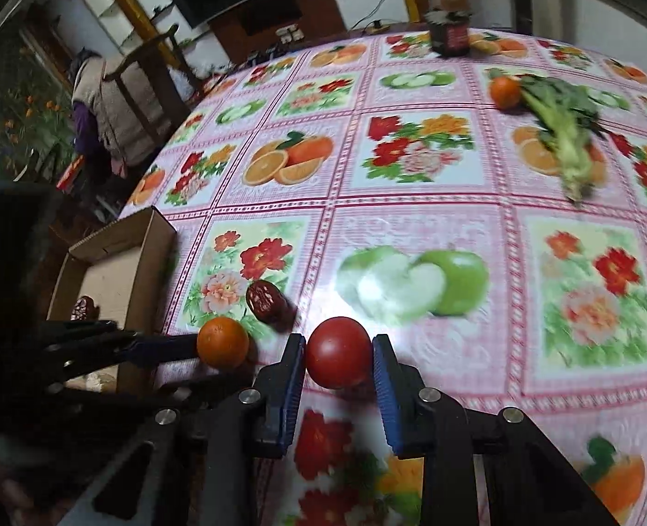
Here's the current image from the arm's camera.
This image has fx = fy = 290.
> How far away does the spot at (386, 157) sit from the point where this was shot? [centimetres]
21.0 centimetres or so.
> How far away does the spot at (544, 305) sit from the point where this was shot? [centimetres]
11.8 centimetres or so.
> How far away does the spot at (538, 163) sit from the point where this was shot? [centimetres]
15.8 centimetres or so.
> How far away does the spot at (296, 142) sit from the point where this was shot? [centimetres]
26.2 centimetres or so.
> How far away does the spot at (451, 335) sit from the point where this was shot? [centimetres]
13.2 centimetres or so.
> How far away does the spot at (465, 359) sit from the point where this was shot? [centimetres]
12.3 centimetres or so.
